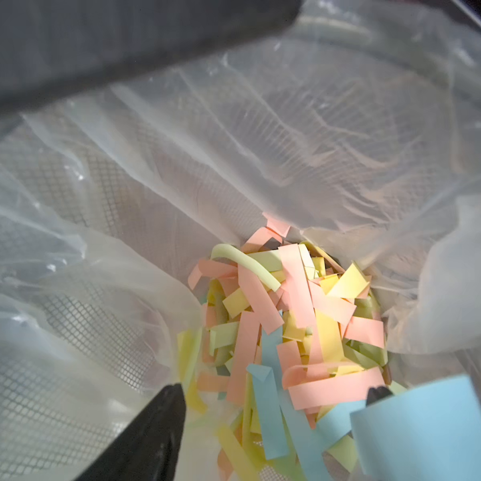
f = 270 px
From the end effector fingertips to the thin blue sticky note at <422, 435> it is 1.9 inches.
